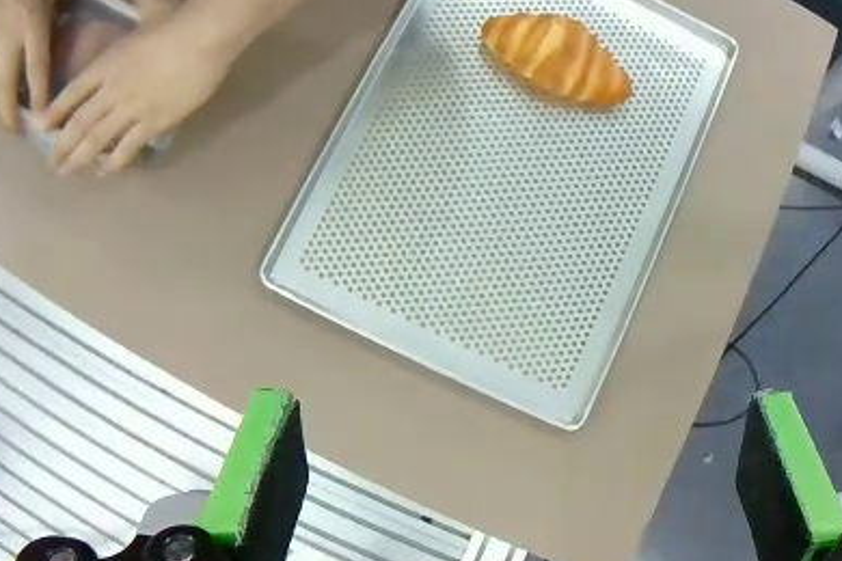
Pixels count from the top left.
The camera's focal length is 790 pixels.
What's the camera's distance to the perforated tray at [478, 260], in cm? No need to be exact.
Depth: 68 centimeters.
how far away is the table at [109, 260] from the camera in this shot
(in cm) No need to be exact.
64 centimeters, roughly.
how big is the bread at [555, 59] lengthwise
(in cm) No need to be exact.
It's 13 centimeters long.
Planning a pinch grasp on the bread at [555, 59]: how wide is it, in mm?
About 75 millimeters across.
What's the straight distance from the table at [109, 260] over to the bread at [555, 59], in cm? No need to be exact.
Around 44 centimeters.
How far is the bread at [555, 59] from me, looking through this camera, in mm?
It's roughly 677 millimeters from the lens.
